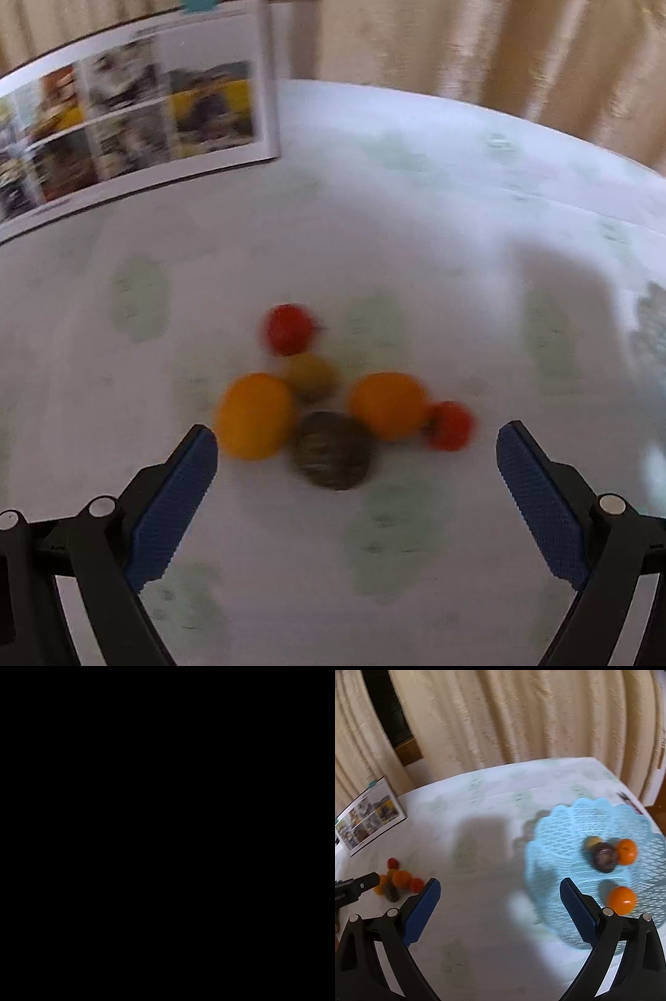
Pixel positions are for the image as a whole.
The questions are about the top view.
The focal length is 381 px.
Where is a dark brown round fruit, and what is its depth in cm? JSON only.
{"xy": [333, 448], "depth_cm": 16.3}
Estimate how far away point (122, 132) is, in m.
0.23
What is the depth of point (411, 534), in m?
0.17
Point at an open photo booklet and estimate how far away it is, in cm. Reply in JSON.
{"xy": [114, 118], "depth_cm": 21.7}
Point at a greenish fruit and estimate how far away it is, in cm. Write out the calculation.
Location: (310, 374)
Edges: (296, 354), (326, 399)
Size in the image = sqrt((326 - 296)**2 + (399 - 354)**2) = 54 px
Actual size ~ 2.7 cm
Distance = focal length * actual size / size in the image = 381 * 2.7 / 54 = 19.1 cm
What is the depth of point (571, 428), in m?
0.21
